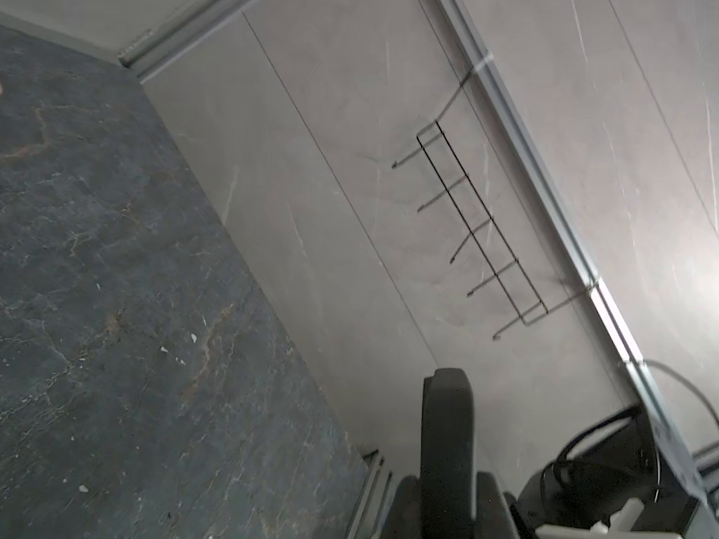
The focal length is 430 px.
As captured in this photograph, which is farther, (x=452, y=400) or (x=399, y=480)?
(x=399, y=480)

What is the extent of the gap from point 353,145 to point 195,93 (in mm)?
275

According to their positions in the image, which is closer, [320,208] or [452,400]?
[452,400]

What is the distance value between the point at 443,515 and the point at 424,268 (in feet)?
2.160

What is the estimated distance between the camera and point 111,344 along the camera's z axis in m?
0.471

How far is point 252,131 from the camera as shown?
76.6cm

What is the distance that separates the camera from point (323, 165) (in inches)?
29.24

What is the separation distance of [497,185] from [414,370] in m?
0.335

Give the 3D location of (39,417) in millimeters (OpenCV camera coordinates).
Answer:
(-237, 106, 391)

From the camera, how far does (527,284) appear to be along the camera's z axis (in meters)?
0.669

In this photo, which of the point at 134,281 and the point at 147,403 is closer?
the point at 147,403

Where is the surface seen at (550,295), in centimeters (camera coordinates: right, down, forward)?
(31.9, 3.9, 66.0)

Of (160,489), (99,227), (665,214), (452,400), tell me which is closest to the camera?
(452,400)

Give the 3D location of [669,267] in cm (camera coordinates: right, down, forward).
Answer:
(50.6, -0.3, 60.8)

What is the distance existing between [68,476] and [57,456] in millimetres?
16

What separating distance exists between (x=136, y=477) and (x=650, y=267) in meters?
0.711

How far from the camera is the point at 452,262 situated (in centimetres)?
70.6

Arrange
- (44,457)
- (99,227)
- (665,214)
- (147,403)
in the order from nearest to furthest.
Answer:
(44,457) → (147,403) → (99,227) → (665,214)

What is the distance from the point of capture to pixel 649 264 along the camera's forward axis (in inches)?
24.26

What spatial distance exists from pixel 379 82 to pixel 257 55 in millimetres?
204

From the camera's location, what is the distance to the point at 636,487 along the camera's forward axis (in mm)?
235

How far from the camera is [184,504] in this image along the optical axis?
0.450m

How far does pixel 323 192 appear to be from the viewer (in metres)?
0.751
